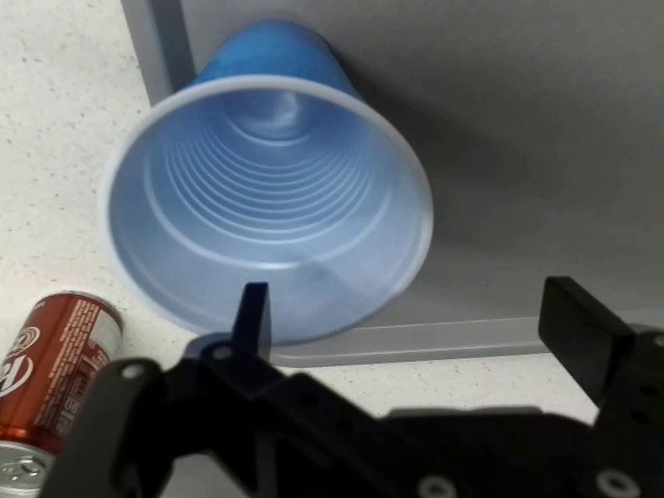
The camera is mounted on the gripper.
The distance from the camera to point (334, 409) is 3 inches.
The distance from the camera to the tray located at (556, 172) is 11 inches.
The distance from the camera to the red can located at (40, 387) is 10 inches.
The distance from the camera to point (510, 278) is 13 inches.
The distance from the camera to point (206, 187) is 7 inches.
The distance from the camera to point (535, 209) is 11 inches.
